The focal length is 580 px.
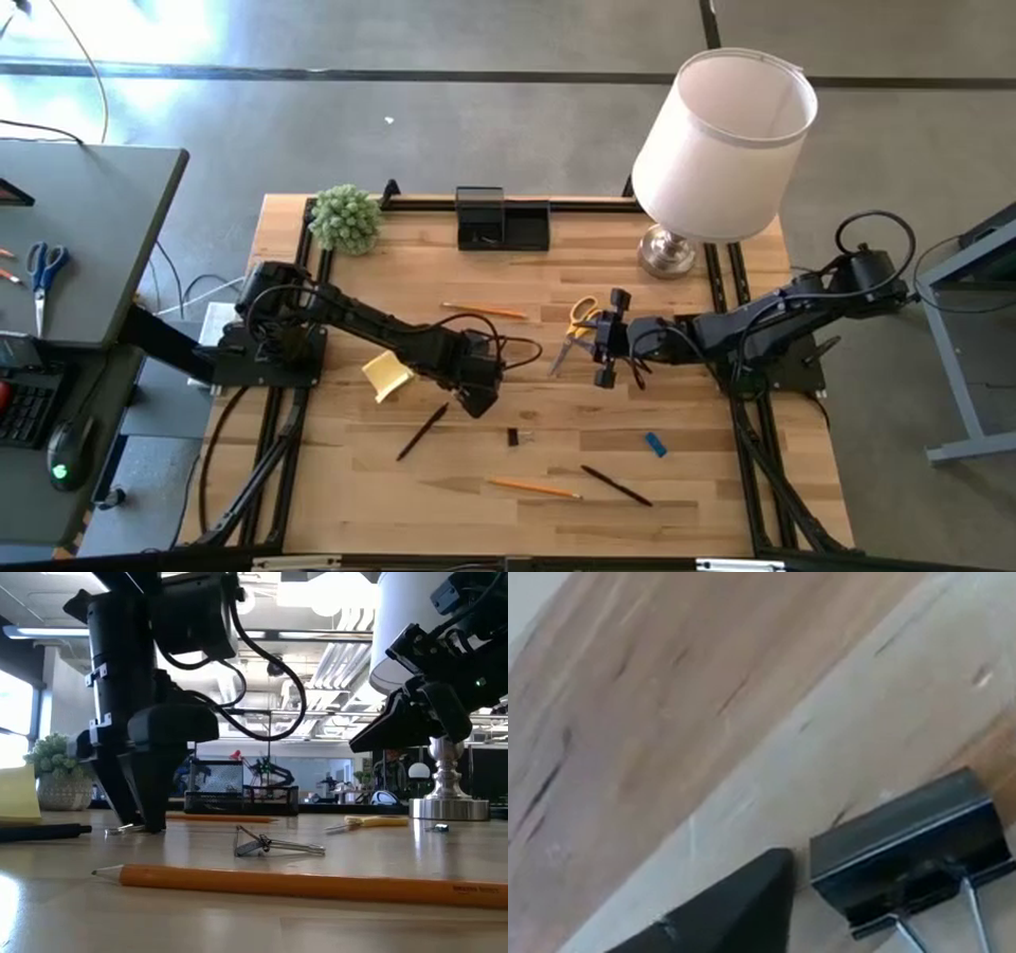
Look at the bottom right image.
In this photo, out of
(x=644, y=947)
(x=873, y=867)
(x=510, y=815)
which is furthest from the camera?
(x=510, y=815)

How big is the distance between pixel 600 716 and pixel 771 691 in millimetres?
32

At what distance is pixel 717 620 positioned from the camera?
0.106m

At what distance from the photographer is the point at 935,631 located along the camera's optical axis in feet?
0.326

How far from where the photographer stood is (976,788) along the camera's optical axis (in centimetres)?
9.6

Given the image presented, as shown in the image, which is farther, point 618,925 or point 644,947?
point 618,925

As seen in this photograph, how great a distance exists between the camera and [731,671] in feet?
0.353

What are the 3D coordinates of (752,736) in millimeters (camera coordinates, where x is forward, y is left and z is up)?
(109, 1, 5)

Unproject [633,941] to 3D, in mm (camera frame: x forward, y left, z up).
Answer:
(71, 15, -21)

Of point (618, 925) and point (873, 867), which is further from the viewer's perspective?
point (618, 925)

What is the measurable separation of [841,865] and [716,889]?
0.024 metres

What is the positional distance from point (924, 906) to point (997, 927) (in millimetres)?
16

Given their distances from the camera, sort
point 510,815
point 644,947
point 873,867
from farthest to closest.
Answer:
point 510,815, point 873,867, point 644,947

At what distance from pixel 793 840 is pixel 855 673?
34 millimetres

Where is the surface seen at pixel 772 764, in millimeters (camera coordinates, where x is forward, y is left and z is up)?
(109, -2, 0)

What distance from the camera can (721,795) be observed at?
0.112 metres

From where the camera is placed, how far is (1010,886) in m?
0.104

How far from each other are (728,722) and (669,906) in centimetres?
3.8

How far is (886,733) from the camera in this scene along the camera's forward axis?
10.4cm

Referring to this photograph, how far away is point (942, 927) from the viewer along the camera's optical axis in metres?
0.108

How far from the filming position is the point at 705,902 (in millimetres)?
82

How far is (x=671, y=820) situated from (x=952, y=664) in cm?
6.0

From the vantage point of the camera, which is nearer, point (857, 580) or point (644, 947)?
point (644, 947)
